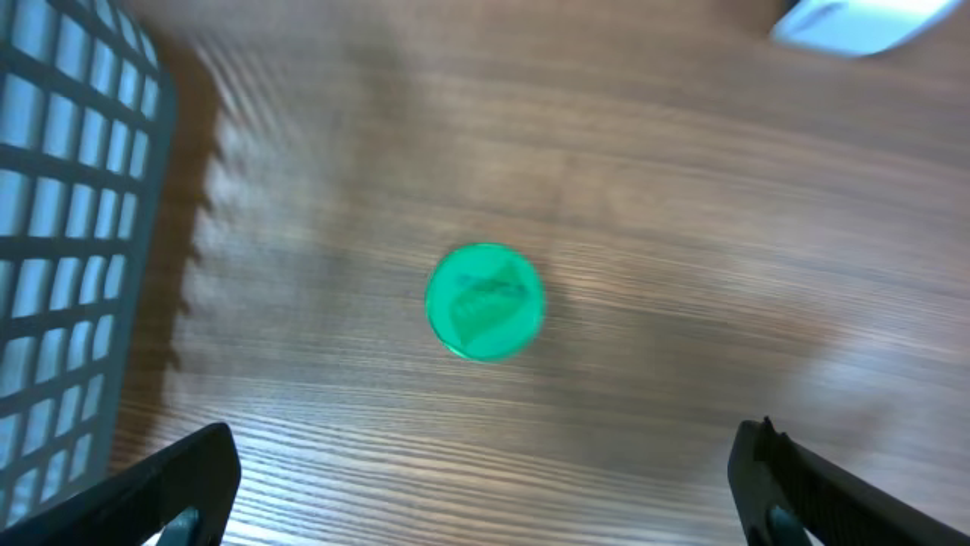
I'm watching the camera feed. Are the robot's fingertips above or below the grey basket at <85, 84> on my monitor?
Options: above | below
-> below
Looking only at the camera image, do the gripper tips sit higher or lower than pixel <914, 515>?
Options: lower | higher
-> higher
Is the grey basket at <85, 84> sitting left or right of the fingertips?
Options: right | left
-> left
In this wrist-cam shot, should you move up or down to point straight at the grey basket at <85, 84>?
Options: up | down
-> up
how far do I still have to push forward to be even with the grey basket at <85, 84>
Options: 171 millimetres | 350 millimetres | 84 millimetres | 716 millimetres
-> 171 millimetres
